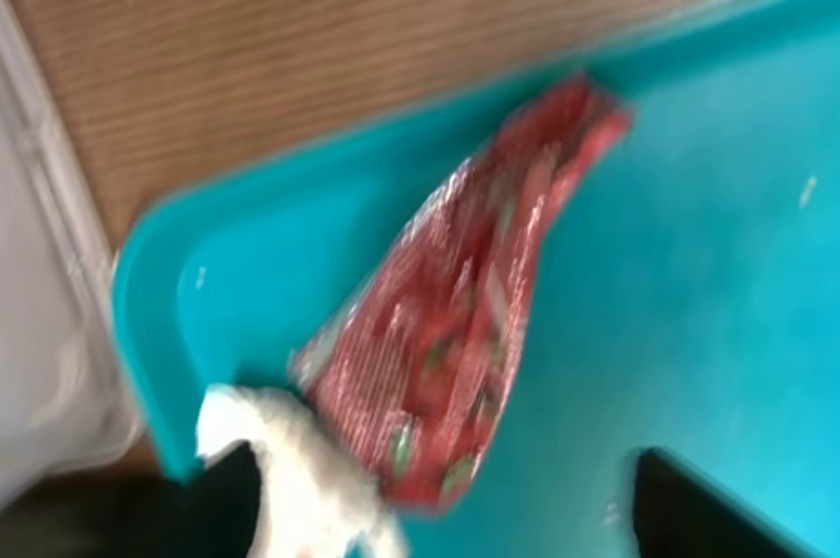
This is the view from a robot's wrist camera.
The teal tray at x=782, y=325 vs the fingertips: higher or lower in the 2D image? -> higher
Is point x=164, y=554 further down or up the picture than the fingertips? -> down
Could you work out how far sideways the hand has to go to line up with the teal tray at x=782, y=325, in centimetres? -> right by 9.6 centimetres
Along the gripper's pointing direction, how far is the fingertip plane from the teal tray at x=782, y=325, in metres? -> ~0.072 metres
